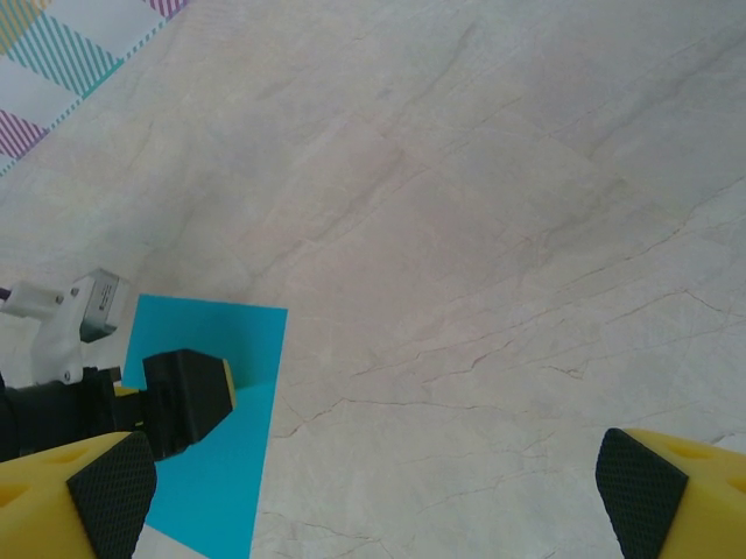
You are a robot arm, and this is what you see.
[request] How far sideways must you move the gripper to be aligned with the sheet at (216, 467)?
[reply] Approximately 11.8cm to the left.
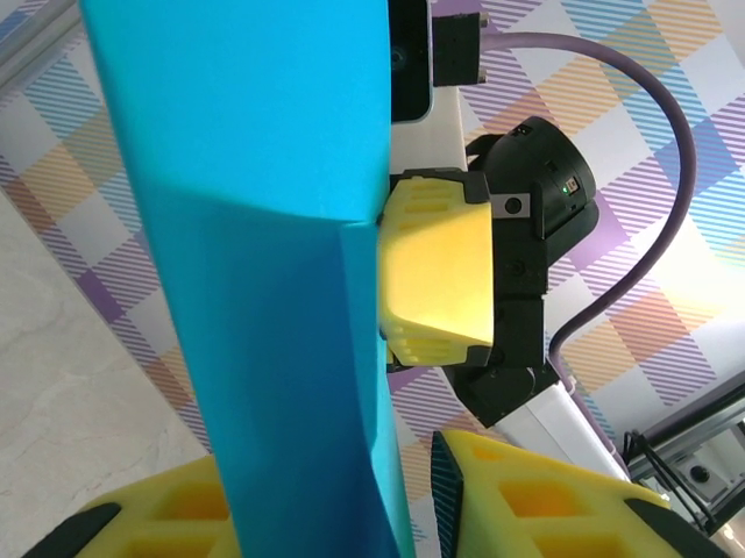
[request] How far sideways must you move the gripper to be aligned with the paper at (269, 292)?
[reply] Approximately 1.2cm to the left.
